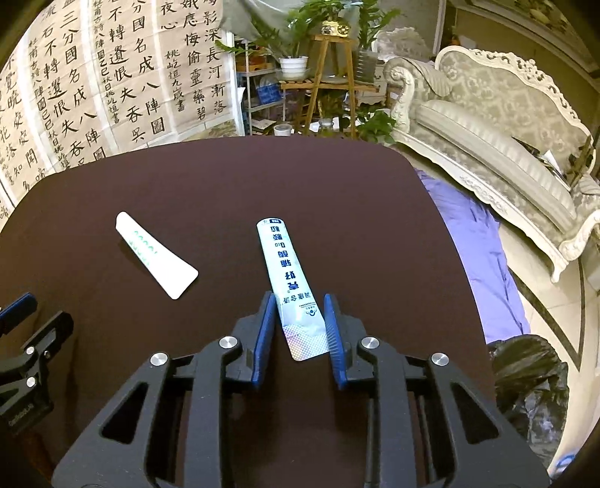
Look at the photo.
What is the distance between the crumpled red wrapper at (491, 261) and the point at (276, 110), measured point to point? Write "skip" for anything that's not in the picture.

skip

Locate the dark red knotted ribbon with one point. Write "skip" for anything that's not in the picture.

skip

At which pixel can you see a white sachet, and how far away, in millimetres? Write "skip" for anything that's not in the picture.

(154, 255), 135 mm

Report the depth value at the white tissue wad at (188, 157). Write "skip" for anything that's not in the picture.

skip

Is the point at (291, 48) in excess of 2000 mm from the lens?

No.

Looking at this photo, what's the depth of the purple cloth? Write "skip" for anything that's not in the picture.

Roughly 957 mm.

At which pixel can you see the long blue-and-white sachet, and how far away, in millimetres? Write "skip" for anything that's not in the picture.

(285, 263), 139 mm

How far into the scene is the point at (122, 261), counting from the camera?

Roughly 139 mm.

